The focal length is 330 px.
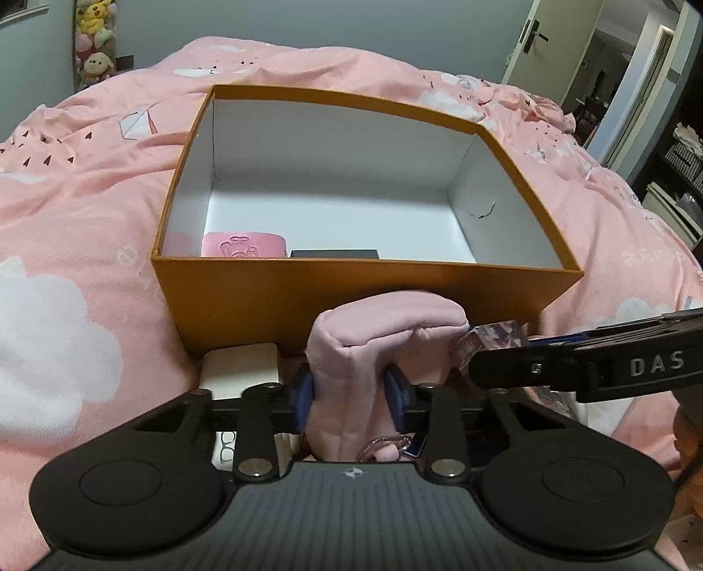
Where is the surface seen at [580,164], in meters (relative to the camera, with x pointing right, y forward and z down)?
(0.660, 0.728, -0.376)

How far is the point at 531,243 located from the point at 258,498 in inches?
12.06

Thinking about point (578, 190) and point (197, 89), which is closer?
point (578, 190)

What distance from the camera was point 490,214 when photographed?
1.098 ft

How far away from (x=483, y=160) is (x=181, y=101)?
401 mm

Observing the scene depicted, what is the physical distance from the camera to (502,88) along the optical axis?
0.957 meters

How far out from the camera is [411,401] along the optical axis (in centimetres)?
10.6

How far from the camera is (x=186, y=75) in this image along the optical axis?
1.448ft

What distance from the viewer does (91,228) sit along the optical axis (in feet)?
0.519

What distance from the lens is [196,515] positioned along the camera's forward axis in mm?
43

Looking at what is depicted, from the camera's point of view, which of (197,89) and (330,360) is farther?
(197,89)

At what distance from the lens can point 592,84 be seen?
3079 mm

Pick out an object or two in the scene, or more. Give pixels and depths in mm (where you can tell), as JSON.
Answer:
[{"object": "black box", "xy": [334, 254]}, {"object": "pink case", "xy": [244, 244], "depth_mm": 268}, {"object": "soft pink pouch", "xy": [382, 334], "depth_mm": 137}, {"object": "white flat box", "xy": [240, 365], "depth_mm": 197}, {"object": "door", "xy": [549, 44], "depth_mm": 1366}, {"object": "open orange box", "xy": [352, 290], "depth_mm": 182}]

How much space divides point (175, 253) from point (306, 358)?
0.397 feet

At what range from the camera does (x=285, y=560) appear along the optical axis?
0.123ft

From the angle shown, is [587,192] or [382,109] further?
[587,192]

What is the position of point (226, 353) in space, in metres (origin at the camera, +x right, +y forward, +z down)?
(-0.085, 0.206, 0.040)

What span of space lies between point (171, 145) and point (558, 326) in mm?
440
